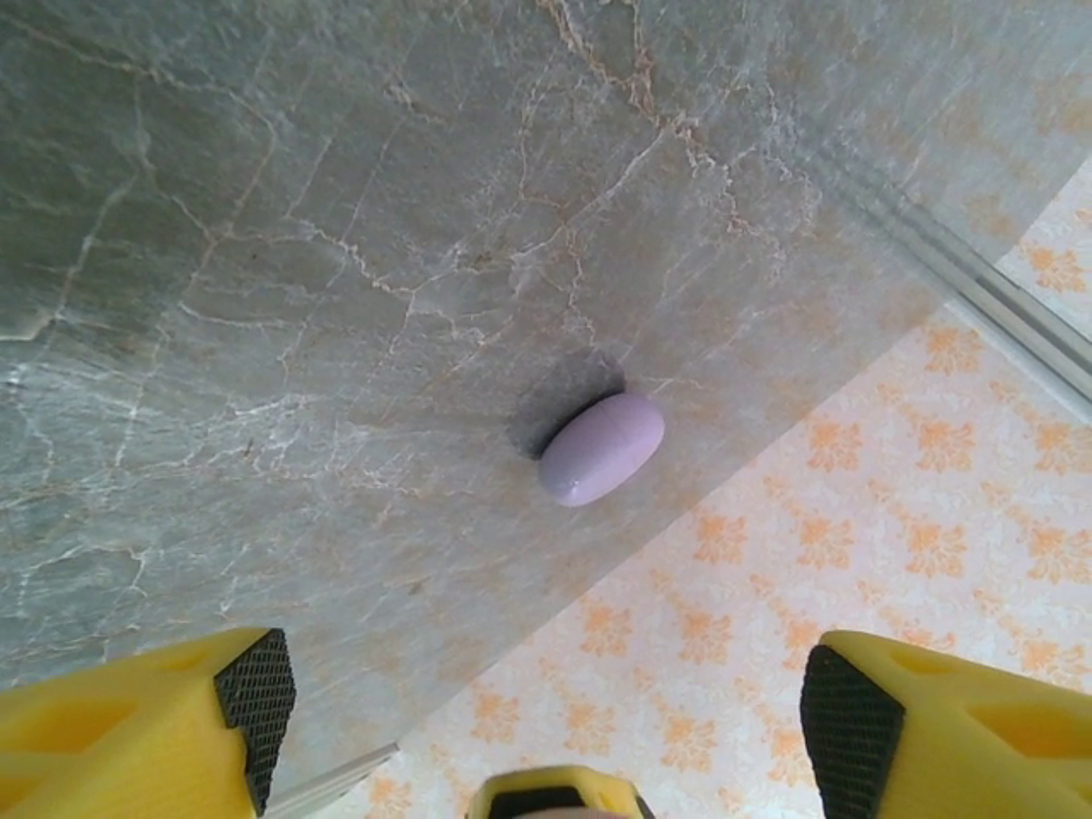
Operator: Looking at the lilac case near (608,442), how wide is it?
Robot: The physical width of the lilac case near (608,442) comes out to 4.6 cm.
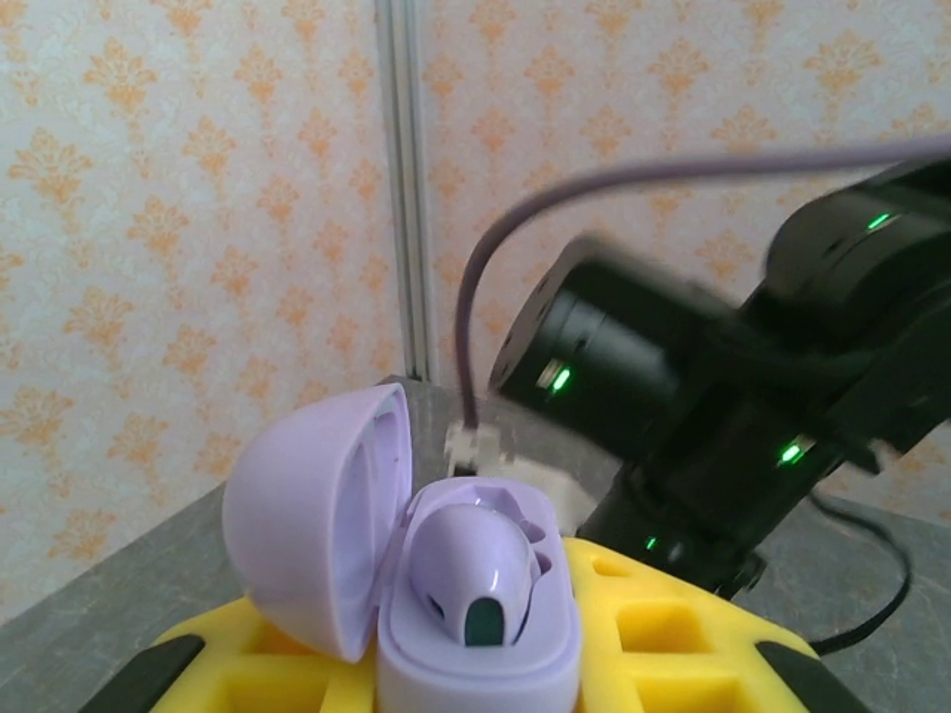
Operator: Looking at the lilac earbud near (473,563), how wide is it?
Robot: The physical width of the lilac earbud near (473,563) comes out to 1.4 cm.
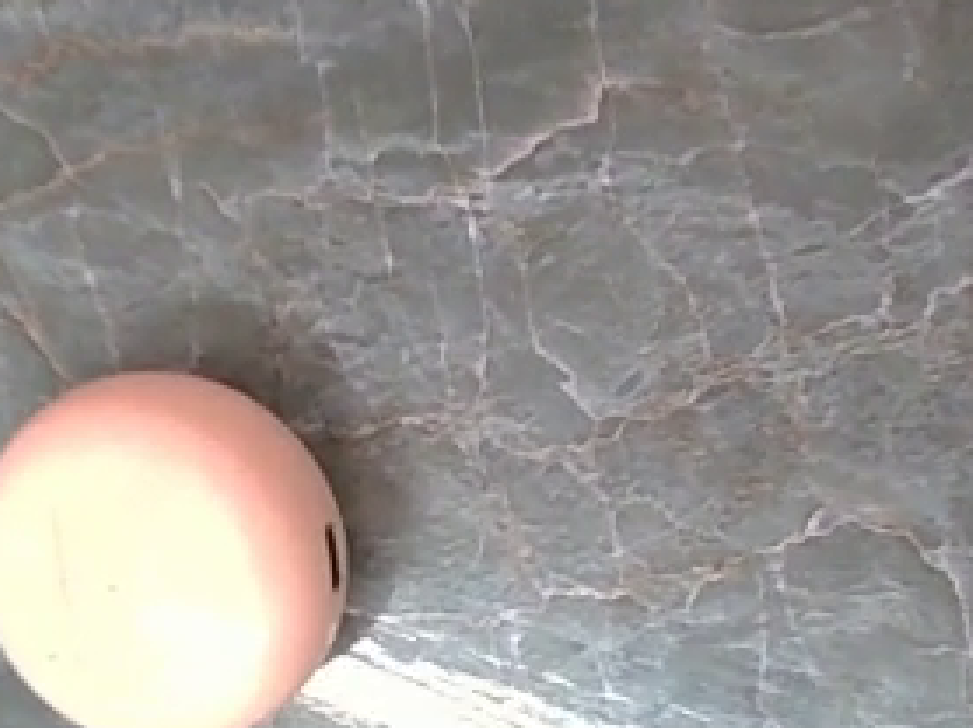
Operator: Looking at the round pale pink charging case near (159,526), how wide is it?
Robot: The physical width of the round pale pink charging case near (159,526) comes out to 4.8 cm.
